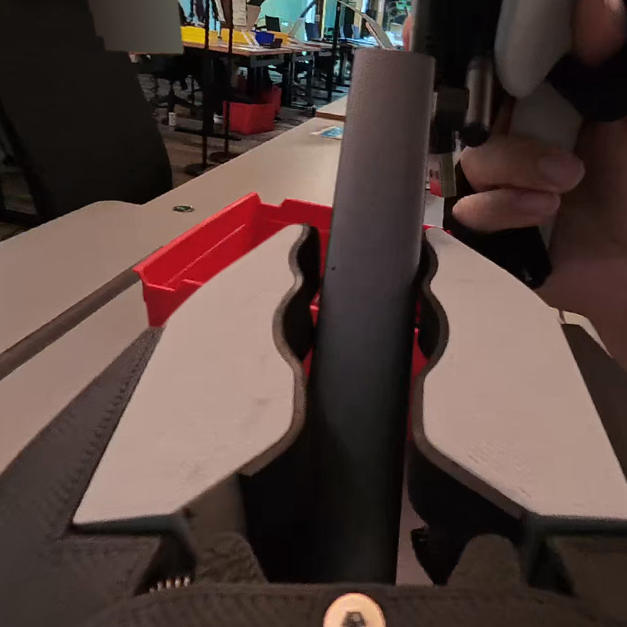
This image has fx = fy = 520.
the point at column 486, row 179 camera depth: 17.7 centimeters.
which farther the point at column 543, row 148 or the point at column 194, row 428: The point at column 543, row 148.
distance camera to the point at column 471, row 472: 6.8 centimeters.
